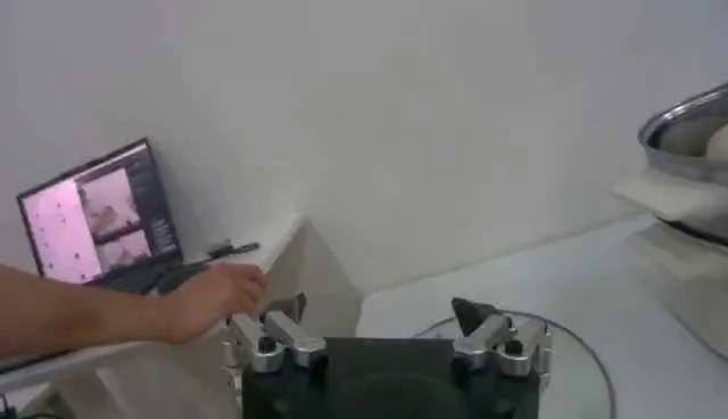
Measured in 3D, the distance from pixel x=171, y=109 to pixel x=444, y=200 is 0.551 m.
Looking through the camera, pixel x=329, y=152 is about 0.701 m away.
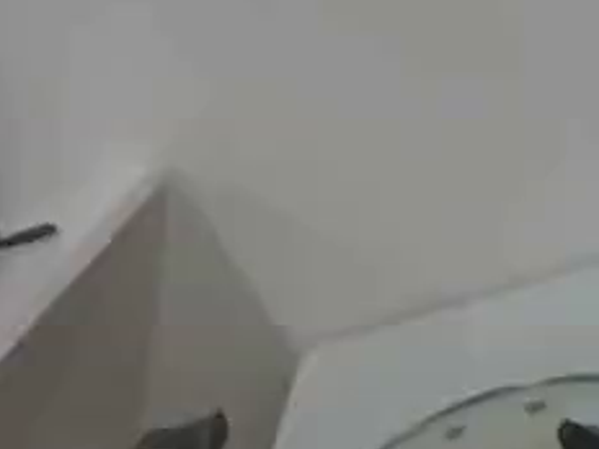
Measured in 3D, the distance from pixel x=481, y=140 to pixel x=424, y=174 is 0.055 m.
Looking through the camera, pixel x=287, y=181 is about 0.738 m away.
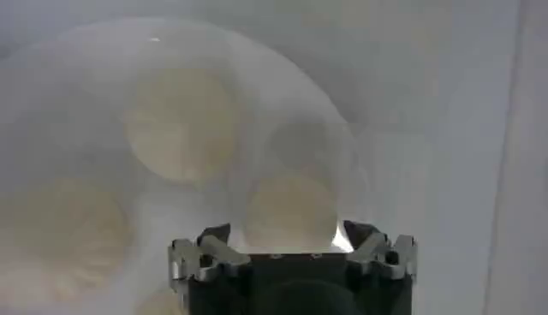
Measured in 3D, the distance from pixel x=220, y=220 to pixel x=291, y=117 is 0.104 m.
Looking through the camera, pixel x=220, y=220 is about 0.234 m away.
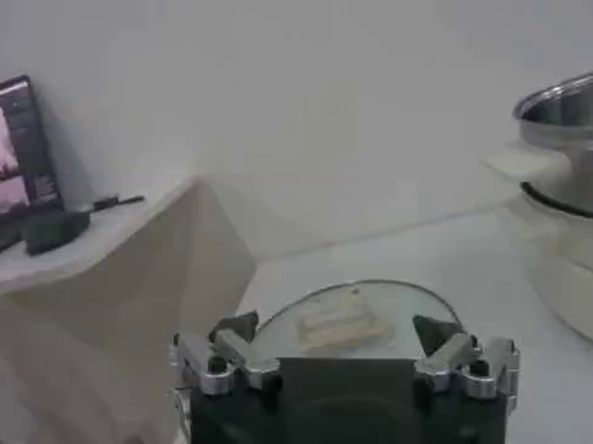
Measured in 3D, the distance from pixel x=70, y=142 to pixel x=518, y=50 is 0.811 m.
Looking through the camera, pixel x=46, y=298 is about 0.937 m away.
